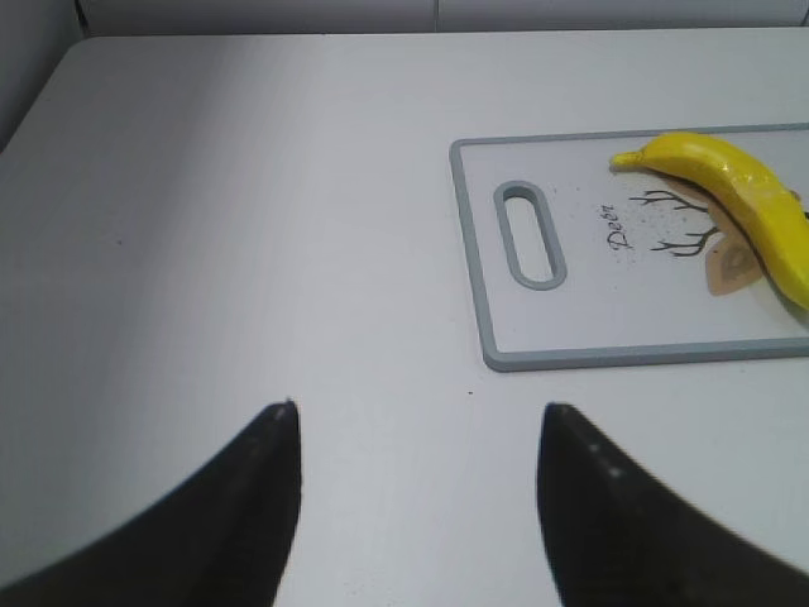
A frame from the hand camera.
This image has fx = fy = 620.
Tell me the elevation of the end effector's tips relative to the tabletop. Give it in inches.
I'd estimate 8.7 in.
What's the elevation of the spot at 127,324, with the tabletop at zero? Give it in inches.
It's 0.0 in up.
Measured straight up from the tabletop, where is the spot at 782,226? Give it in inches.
Its height is 1.4 in.
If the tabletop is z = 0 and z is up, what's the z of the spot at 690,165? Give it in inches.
Its height is 1.0 in.
